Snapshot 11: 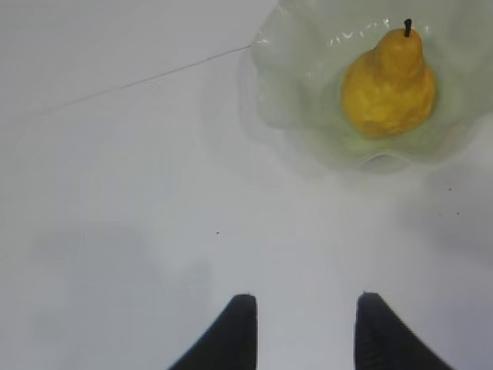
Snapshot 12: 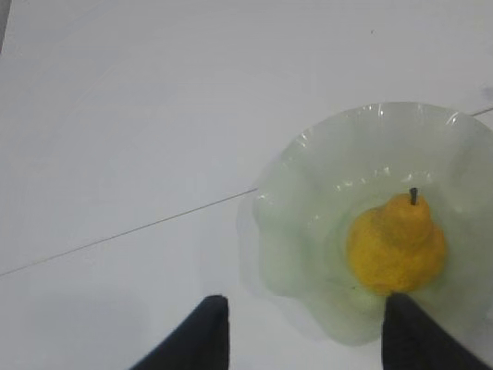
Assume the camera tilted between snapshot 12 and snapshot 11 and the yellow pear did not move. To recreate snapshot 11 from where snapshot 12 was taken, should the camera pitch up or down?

down

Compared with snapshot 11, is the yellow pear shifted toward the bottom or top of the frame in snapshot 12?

bottom

